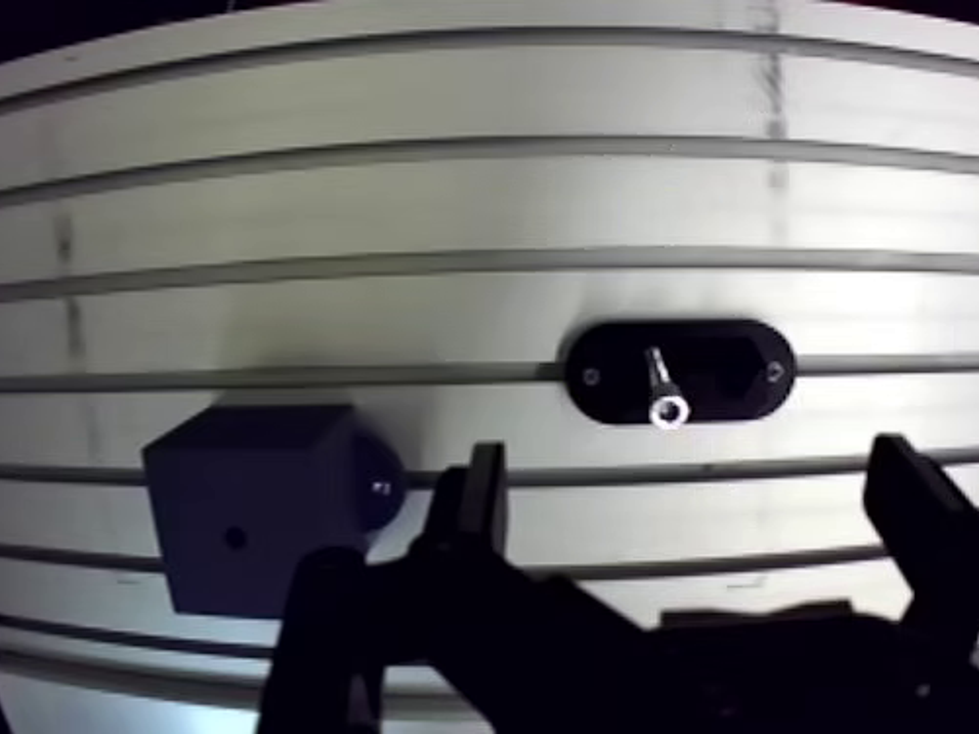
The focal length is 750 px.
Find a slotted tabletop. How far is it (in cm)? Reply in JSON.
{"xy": [514, 184], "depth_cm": 31.7}
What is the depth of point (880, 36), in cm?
30.6
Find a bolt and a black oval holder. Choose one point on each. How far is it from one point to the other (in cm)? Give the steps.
Bolt: pixel (659, 385), depth ≈ 29.1 cm
Black oval holder: pixel (735, 371), depth ≈ 31.1 cm
Gap in the image plane ≈ 3.6 cm
Depth gap = 31.1 - 29.1 = 2.0 cm
Distance = sqrt(gap in the image plane^2 + depth gap^2) = sqrt(3.6^2 + 2.0^2) = 4.1 cm
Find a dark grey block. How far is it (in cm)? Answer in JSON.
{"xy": [253, 510], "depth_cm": 27.0}
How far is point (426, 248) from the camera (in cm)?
32.1
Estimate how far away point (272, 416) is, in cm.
31.4
